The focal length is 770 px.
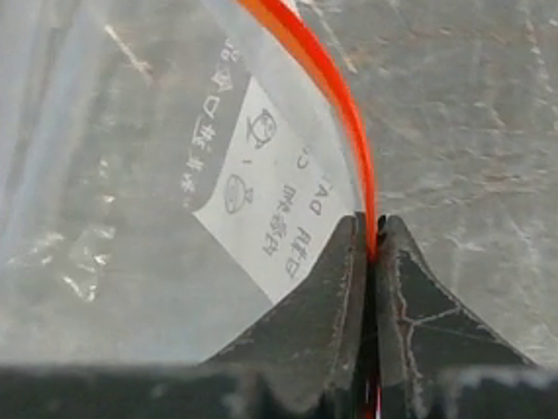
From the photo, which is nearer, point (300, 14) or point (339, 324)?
point (339, 324)

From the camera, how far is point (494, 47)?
10.92 inches

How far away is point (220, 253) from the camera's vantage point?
31.5 centimetres

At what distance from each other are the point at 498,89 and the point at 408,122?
0.120 ft

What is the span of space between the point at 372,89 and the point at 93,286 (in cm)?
14.4

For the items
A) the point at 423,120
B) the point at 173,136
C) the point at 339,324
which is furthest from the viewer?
the point at 173,136

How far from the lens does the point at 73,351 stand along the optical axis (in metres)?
0.339

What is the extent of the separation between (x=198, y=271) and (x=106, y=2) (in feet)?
0.403

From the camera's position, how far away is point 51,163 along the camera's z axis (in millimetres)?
344

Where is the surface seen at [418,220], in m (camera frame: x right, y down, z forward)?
(0.053, 0.004, 0.287)

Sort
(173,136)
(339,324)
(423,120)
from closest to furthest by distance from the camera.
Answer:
(339,324) → (423,120) → (173,136)

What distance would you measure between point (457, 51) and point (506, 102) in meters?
0.027

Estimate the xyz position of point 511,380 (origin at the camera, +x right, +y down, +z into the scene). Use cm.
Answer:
(1.1, 0.8, 3.4)

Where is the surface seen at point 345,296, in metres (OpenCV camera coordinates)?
(0.009, 0.011, 0.102)

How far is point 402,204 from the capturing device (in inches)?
11.39

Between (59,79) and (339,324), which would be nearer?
(339,324)

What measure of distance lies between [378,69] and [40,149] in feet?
0.503

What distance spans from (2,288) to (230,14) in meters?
0.154

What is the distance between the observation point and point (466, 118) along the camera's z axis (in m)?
0.281

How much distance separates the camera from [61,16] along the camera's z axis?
344 mm

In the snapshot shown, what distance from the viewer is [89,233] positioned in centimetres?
33.7

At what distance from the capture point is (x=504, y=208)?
0.276 metres
